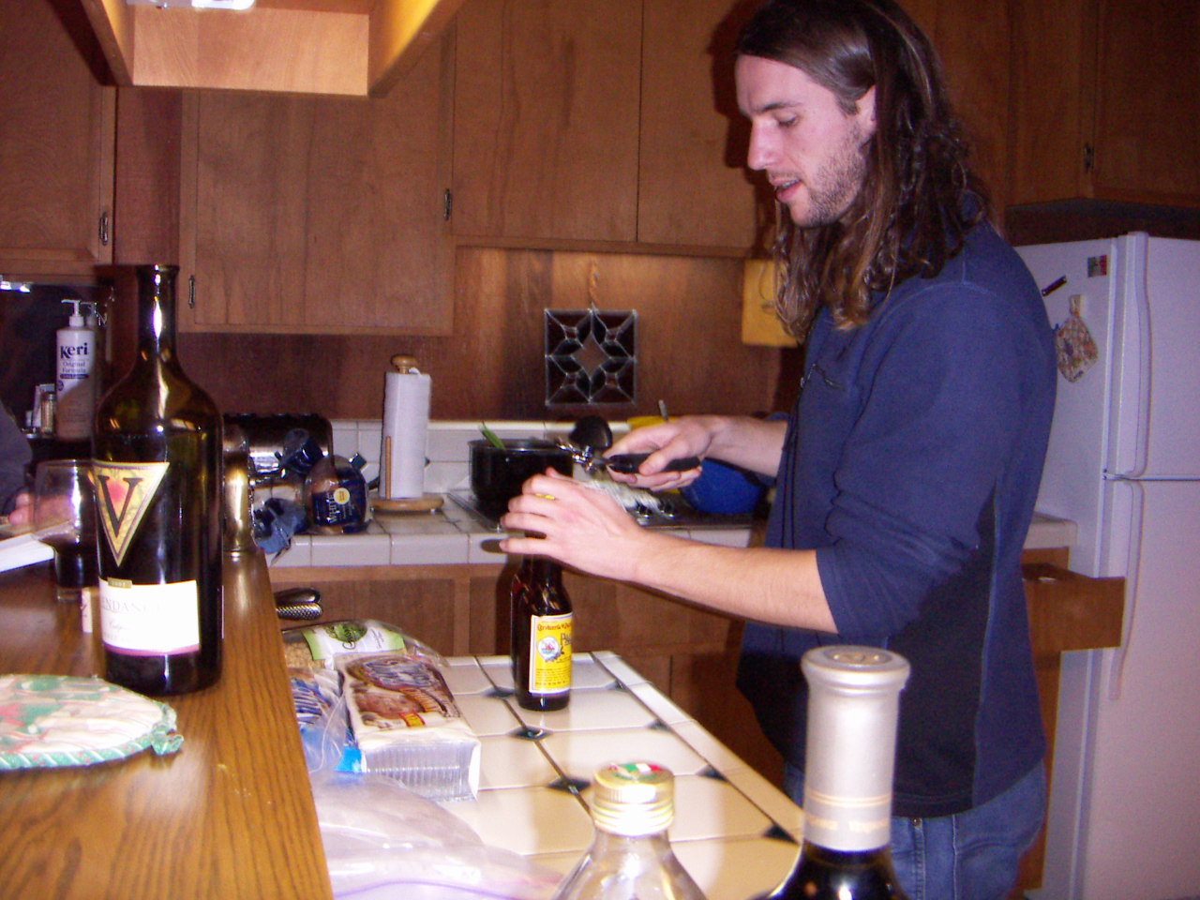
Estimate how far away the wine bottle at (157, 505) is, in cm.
101.5
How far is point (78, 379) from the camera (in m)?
2.39
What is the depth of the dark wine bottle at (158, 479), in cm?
101.5
